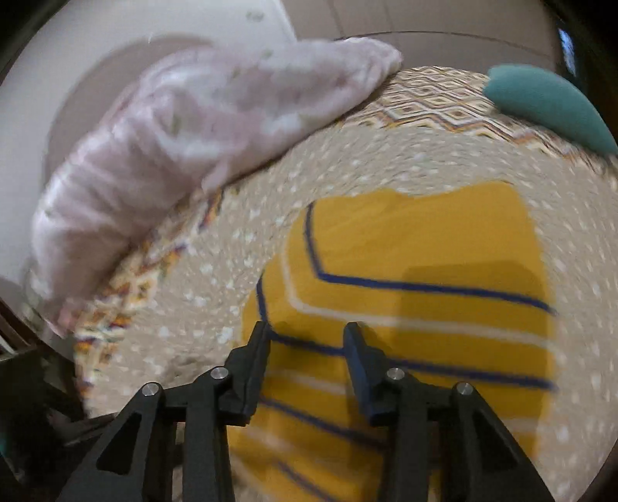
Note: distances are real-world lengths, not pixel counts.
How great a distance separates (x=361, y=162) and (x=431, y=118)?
25.0 centimetres

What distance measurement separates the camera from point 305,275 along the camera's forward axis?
15.5 cm

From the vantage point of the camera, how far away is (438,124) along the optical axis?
35.7 cm

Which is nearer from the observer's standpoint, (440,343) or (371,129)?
(440,343)

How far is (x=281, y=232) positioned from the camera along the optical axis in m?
0.274

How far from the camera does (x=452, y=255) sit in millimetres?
123

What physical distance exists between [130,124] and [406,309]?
1.670 ft

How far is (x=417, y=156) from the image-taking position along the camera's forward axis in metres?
0.297

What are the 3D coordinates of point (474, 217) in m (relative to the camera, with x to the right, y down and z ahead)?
(0.123, -0.035, 0.138)

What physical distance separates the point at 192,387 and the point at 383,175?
31.0 centimetres

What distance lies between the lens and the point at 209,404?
6.1 cm

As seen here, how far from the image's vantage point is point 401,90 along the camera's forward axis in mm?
570

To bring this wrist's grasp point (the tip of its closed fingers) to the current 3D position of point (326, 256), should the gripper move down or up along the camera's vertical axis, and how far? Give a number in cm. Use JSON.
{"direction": "up", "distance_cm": 4.2}

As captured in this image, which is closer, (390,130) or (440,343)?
(440,343)

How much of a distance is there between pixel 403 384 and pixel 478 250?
0.332ft

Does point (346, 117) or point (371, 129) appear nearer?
point (371, 129)

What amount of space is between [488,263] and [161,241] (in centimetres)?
46.4

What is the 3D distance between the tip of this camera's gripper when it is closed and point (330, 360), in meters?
0.021

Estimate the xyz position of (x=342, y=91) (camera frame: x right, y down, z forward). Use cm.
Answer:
(8.8, -41.2, 44.8)

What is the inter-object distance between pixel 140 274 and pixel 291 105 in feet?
1.412

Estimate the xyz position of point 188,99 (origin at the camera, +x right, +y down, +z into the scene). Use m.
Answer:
(-0.211, -0.298, 0.311)

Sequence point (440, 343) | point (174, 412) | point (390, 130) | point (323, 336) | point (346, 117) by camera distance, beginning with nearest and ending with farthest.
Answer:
1. point (174, 412)
2. point (440, 343)
3. point (323, 336)
4. point (390, 130)
5. point (346, 117)

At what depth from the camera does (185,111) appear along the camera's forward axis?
0.315 meters

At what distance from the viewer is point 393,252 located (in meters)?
0.140

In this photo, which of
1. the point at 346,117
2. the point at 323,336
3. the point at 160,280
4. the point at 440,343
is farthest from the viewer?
the point at 346,117

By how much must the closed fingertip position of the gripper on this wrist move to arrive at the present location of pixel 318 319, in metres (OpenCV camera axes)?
(0.006, -0.005, 0.005)

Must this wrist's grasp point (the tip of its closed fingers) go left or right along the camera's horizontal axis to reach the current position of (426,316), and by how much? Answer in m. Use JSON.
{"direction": "right", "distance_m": 0.060}
